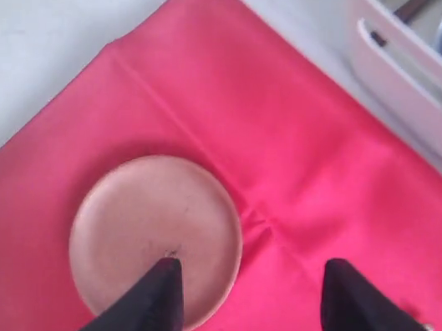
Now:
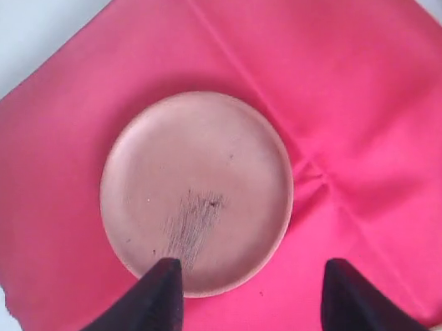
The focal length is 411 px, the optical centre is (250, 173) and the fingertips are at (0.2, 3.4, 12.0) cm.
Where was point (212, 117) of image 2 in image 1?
[167, 176]
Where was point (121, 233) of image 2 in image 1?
[90, 284]
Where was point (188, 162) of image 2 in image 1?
[148, 217]
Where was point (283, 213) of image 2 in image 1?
[234, 256]
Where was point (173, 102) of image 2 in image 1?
[131, 166]
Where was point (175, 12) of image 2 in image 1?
[127, 87]
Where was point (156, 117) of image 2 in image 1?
[117, 179]
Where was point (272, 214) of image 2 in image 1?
[224, 258]
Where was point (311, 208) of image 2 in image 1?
[258, 250]
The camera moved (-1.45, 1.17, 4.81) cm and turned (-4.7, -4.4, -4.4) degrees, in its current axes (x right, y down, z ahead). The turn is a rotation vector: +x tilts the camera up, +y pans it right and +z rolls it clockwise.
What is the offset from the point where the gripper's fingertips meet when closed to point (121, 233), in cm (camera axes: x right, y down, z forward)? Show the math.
Match in image 1: (90, 284)
Lens distortion: small
With the camera's turn undone = (90, 284) rotated by (4.7, 4.4, 4.4) degrees = (121, 235)
Parallax in y = 235 − 233 = 2 px, too small to triangulate
Depth ≈ 31.3 cm
Right of the camera = (x − centre x) × depth ÷ focal length = (121 − 250) × 31.3 ÷ 411 = -9.8 cm
Down from the camera = (y − centre y) × depth ÷ focal length = (233 − 173) × 31.3 ÷ 411 = 4.6 cm
Offset = (right, down, depth) − fingertips = (-9.8, 4.6, 31.3) − (0.2, 3.4, 12.0) = (-10.0, 1.2, 19.3) cm
Would closing now pinch that exact spot? no
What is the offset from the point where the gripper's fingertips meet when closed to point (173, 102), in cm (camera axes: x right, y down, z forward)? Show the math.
Match in image 1: (131, 166)
Lens distortion: small
With the camera's turn undone = (131, 166) rotated by (4.7, 4.4, 4.4) degrees = (166, 125)
Parallax in y = 125 − 102 = 23 px
Pixels from centre = 125 − 173 = -48 px
Depth = (focal length × move down − pixels from centre × move ahead) ÷ parallax = (411 × 1.17 − (-48) × 4.81) ÷ 23 = (480.87 − (-230.88)) ÷ 23 = 711.75 ÷ 23 = 30.9 cm
Right of the camera = (x − centre x) × depth ÷ focal length = (173 − 250) × 30.9 ÷ 411 = -5.8 cm
Down from the camera = (y − centre y) × depth ÷ focal length = (102 − 173) × 30.9 ÷ 411 = -5.3 cm
Offset = (right, down, depth) − fingertips = (-5.8, -5.3, 30.9) − (0.2, 3.4, 12.0) = (-6.0, -8.7, 18.9) cm
Would closing now pinch that exact spot? no
